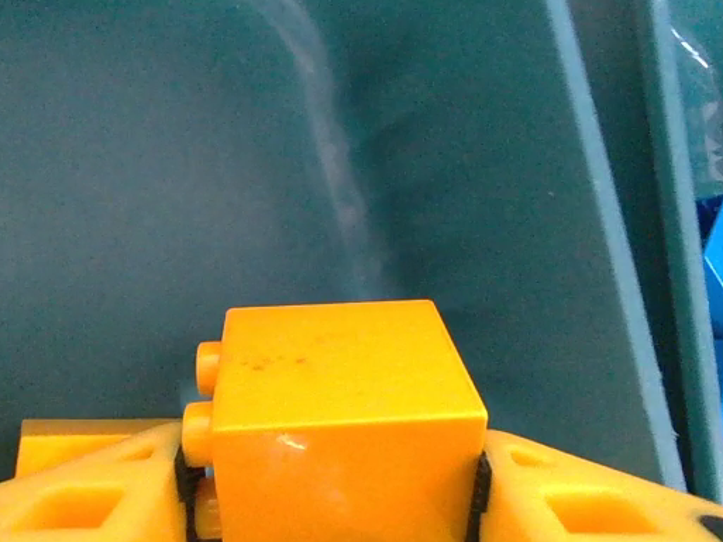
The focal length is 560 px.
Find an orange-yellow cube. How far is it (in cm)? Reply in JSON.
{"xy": [340, 434], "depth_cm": 7.6}
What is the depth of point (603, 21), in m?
0.125
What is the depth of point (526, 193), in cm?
11.0
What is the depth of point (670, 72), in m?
0.113
